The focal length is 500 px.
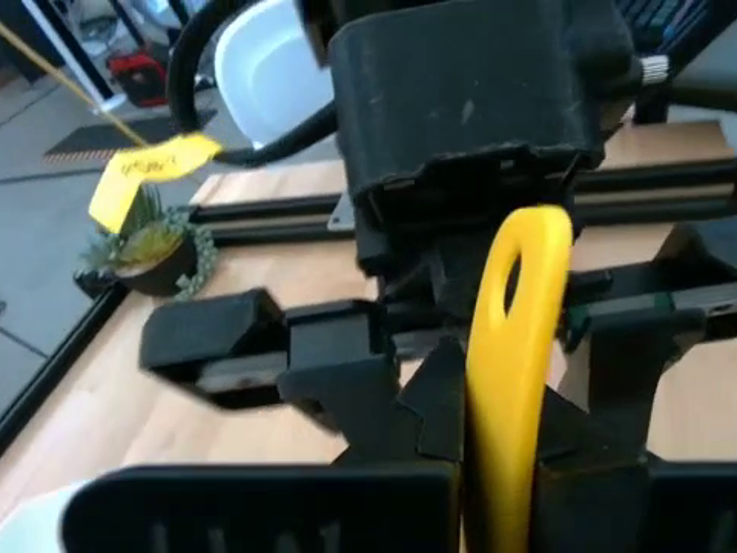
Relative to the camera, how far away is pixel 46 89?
5139mm

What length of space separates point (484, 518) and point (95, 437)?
552mm

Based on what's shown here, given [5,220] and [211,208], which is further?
[5,220]

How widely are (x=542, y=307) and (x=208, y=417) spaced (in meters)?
0.479

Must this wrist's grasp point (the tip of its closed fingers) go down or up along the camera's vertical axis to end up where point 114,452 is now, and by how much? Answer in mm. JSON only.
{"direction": "down", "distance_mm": 150}

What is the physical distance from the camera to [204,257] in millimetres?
650

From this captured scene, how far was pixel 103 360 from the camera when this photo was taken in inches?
23.96

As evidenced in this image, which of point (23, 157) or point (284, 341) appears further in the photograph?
point (23, 157)

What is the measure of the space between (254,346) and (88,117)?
4819 millimetres

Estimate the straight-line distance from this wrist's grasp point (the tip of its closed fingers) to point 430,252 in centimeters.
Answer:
3.9

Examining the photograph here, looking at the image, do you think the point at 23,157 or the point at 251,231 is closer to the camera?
the point at 251,231

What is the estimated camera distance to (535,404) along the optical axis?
64mm

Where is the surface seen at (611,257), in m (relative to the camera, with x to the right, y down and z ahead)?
(0.234, -0.019, 0.455)

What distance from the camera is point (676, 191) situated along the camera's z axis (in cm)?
46.8

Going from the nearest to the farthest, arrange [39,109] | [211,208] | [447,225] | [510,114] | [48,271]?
[510,114] → [447,225] → [211,208] → [48,271] → [39,109]

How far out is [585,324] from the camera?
11.9 centimetres

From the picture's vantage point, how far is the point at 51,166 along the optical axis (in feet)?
11.913

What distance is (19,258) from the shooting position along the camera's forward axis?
283.4cm

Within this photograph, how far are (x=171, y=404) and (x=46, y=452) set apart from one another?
13.6cm

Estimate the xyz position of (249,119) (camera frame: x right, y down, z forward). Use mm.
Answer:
(-296, -397, 1292)

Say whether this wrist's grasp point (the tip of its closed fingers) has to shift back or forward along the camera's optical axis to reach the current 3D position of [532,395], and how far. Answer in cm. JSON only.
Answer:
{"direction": "back", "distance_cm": 4.3}

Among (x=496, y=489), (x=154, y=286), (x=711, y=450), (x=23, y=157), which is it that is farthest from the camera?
(x=23, y=157)

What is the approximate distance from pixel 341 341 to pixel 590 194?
1.497ft

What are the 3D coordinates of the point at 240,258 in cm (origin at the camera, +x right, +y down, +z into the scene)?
(-16.3, -2.3, 66.2)

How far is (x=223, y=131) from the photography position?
10.826ft

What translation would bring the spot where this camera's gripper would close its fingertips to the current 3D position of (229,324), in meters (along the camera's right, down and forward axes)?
(-0.057, -0.007, 0.027)

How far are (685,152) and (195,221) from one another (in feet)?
2.068
